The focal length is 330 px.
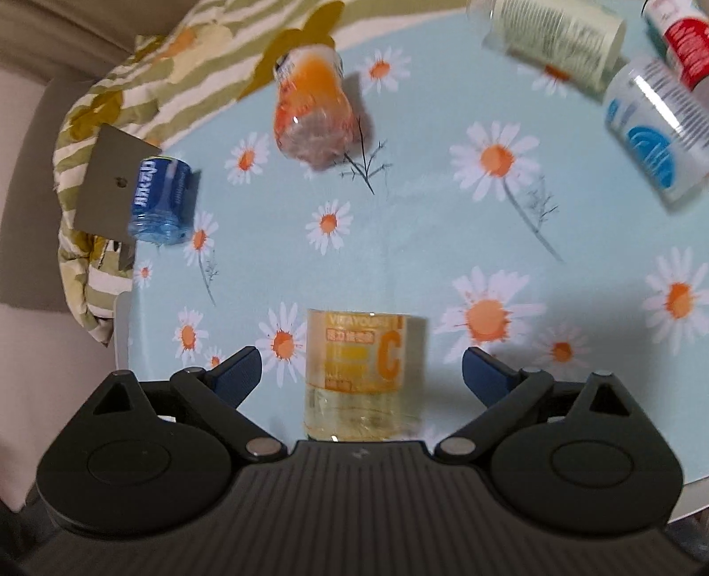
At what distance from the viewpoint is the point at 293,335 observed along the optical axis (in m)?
0.252

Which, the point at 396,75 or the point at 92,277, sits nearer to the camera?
the point at 396,75

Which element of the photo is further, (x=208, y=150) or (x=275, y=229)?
(x=208, y=150)

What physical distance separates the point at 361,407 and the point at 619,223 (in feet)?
0.620

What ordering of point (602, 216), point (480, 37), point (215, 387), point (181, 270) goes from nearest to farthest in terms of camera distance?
point (215, 387) < point (602, 216) < point (480, 37) < point (181, 270)

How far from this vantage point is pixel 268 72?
1.935ft

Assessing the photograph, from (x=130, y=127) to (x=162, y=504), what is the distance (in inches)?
46.58

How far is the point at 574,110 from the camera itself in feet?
0.565

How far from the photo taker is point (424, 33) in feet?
0.754

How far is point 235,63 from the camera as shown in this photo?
65.3cm

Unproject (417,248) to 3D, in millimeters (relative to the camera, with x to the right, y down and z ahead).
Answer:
(38, -18, 216)

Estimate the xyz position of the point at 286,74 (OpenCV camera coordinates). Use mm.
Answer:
(-55, -153, 214)

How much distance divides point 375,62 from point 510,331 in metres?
0.243

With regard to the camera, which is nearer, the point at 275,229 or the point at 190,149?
the point at 275,229

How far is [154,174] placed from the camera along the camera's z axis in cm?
29.1

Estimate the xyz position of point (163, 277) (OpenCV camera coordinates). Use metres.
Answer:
(-0.234, 0.002, 0.347)

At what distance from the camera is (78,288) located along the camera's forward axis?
0.871m

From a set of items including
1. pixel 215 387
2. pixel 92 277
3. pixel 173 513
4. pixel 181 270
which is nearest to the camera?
pixel 173 513

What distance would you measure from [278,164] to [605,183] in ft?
0.855

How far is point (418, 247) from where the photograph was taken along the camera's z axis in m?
0.215

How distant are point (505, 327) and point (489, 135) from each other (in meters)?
0.128

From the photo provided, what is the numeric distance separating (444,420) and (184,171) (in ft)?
1.140

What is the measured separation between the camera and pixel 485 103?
0.202m
